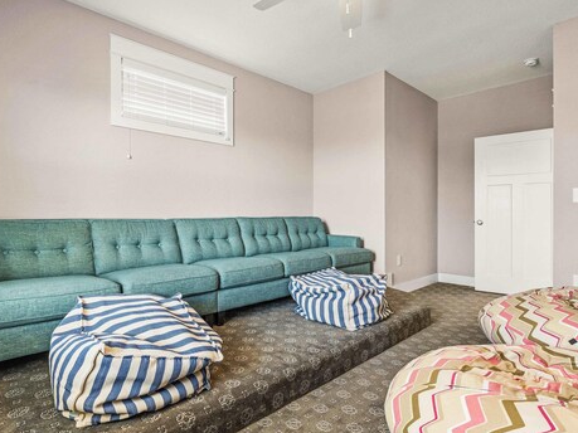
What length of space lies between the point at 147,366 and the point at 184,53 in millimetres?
3062

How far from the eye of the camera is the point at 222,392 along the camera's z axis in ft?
4.67

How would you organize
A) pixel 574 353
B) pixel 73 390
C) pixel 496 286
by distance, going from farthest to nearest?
pixel 496 286, pixel 574 353, pixel 73 390

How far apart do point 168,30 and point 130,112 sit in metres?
0.85

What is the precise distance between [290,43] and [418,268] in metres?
3.26

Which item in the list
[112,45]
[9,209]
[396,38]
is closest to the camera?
[9,209]

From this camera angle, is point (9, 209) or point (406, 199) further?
point (406, 199)

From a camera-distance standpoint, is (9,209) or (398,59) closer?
(9,209)

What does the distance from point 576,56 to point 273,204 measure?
315cm

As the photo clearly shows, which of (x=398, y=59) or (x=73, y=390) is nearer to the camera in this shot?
(x=73, y=390)

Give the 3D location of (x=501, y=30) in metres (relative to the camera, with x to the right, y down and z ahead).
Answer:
(1.95, -1.71, 3.23)

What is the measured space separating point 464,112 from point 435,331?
3486 mm

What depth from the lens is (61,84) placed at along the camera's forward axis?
98.6 inches

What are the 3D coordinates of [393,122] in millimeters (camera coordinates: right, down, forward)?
(1272, -1151, 4186)

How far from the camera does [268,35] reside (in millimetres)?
3140

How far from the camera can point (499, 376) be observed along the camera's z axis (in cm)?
132

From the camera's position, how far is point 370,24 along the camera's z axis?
3.04m

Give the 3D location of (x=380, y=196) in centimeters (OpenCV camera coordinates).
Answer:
(109, -23, 403)

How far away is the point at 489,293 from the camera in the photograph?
13.7 feet

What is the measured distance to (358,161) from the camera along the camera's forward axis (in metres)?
4.24

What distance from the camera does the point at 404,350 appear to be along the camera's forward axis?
2.28 m

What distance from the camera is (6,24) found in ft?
7.49

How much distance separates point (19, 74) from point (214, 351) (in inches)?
99.0
